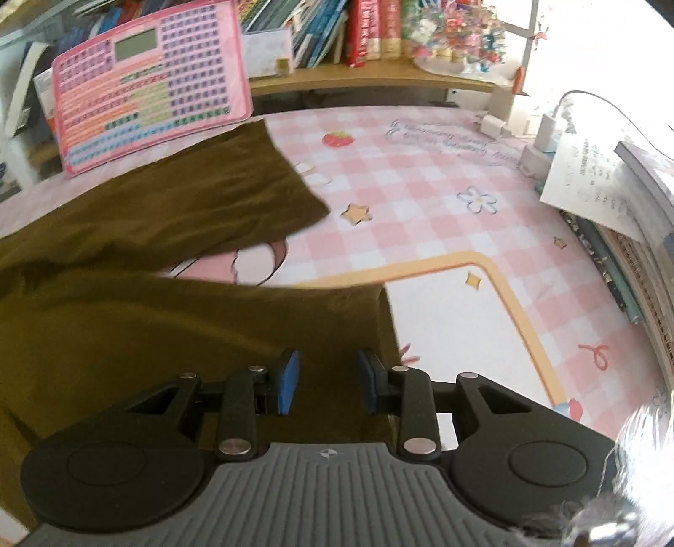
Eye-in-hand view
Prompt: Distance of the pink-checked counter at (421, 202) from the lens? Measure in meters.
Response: Around 0.275 meters.

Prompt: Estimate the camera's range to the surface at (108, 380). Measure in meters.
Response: Approximately 0.139 meters.

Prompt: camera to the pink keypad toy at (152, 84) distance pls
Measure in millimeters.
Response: Somewhere near 332 millimeters.

